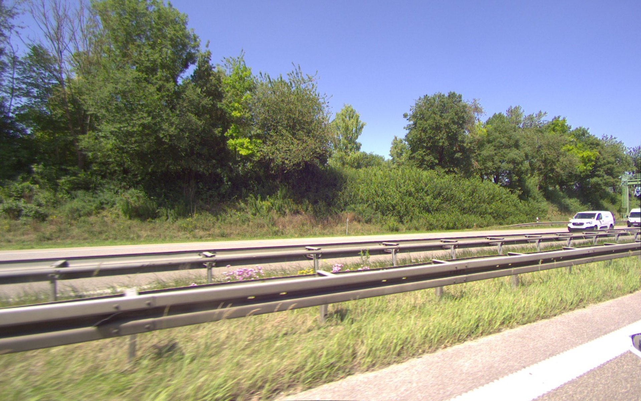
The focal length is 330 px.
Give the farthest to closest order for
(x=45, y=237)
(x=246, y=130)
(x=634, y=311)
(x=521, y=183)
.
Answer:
(x=521, y=183) → (x=246, y=130) → (x=45, y=237) → (x=634, y=311)

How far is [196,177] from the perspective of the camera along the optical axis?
94.7 ft

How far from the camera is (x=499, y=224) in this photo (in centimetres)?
3765

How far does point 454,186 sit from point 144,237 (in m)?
32.4

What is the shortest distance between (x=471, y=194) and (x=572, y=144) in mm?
31845

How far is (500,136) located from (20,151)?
57190 millimetres

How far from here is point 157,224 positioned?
23106mm

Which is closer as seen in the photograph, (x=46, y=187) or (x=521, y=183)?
(x=46, y=187)

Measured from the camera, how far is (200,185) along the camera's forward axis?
27636 millimetres

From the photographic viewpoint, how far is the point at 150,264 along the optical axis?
4829 mm

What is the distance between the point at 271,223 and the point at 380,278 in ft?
78.5

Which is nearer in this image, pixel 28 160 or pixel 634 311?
pixel 634 311

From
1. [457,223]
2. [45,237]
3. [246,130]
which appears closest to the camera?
[45,237]

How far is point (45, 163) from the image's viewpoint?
2357 centimetres

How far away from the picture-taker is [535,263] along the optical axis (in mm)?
5503

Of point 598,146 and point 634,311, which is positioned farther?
point 598,146

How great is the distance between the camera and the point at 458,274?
15.7 ft

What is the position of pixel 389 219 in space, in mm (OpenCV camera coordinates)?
(6723, 1626, 33431)

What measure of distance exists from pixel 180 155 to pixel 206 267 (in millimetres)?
23012

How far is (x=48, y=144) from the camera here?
74.8 ft

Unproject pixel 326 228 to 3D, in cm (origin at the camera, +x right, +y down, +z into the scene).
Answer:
(29, 217, 2915)

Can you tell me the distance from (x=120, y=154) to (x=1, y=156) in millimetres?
6955

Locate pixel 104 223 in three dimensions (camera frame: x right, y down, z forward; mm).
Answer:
(-14267, 1310, 21433)
